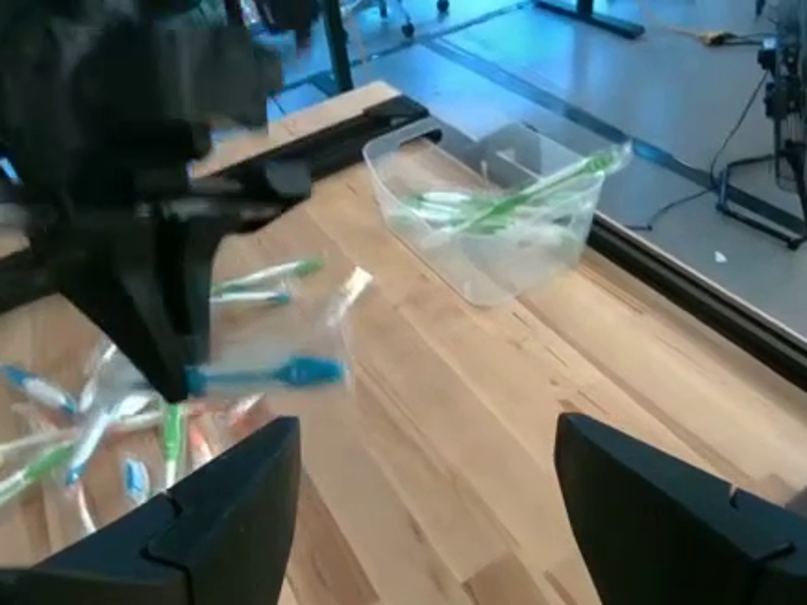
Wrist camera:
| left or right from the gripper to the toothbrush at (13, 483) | left |
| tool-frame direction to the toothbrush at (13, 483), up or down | down |
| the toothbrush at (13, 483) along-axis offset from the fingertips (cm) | 26.8 |
